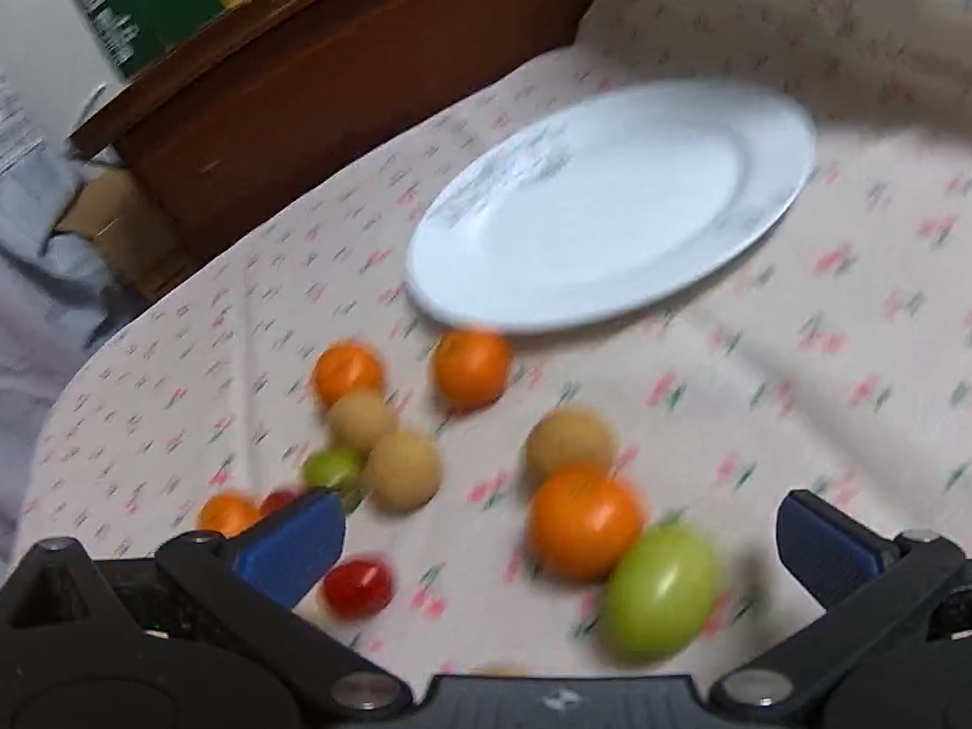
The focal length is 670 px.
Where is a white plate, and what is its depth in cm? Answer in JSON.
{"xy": [621, 198], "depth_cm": 31.4}
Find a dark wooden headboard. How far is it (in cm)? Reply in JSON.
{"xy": [392, 25], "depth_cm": 46.2}
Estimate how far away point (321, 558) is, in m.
0.116
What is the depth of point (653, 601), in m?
0.149
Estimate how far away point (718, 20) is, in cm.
36.9
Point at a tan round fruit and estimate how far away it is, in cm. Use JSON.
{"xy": [402, 473], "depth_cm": 21.8}
